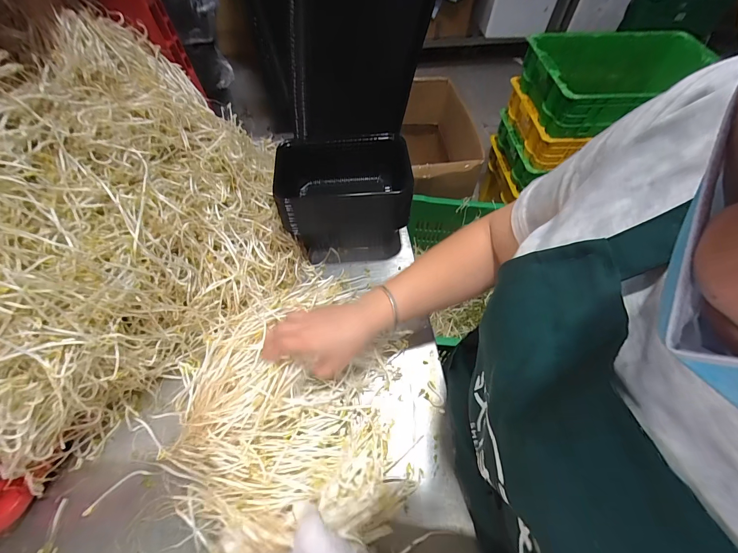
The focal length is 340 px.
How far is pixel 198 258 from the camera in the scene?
0.448 meters

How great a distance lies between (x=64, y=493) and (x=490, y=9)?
256.1cm

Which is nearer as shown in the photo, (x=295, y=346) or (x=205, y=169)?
(x=295, y=346)

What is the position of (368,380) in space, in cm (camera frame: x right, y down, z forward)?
(-0.1, 13.0, 42.5)

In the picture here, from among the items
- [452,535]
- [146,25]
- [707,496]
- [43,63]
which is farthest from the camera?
[146,25]

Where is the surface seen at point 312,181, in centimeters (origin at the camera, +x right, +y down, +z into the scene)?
(-8.7, -14.7, 52.9)

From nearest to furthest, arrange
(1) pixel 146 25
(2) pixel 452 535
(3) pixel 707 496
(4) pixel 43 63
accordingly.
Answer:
(3) pixel 707 496
(2) pixel 452 535
(4) pixel 43 63
(1) pixel 146 25

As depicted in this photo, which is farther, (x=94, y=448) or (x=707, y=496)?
(x=94, y=448)

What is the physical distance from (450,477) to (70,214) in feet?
1.611

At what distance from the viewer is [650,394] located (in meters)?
0.170

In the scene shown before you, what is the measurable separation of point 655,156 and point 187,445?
1.613 feet

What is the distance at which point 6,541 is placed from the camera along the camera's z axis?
0.344 m

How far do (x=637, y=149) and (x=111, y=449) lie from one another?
562 mm

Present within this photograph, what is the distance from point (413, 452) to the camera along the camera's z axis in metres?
0.386

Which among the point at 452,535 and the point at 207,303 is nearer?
the point at 452,535

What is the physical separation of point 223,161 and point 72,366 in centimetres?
30.6

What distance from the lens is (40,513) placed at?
0.356 metres

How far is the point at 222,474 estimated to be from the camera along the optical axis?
36.5 cm

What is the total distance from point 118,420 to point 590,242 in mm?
509

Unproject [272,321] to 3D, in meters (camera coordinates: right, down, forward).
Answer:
(-0.123, 0.058, 0.437)

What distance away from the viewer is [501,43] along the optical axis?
2244mm

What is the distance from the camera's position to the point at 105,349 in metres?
0.345

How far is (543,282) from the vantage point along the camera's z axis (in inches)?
9.12
